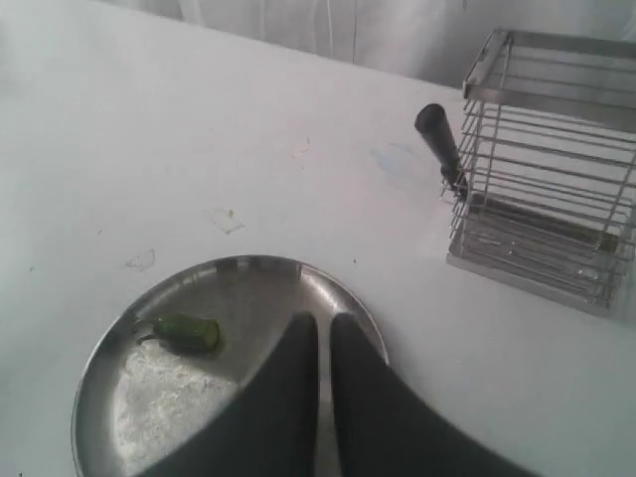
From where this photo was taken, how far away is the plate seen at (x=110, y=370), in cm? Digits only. 43.2
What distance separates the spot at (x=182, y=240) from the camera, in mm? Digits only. 563
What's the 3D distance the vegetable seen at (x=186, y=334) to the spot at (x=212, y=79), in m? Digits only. 0.515
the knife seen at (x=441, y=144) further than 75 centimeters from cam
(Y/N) N
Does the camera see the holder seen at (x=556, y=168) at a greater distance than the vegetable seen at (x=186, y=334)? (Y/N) Y
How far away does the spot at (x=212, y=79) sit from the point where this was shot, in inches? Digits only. 32.8
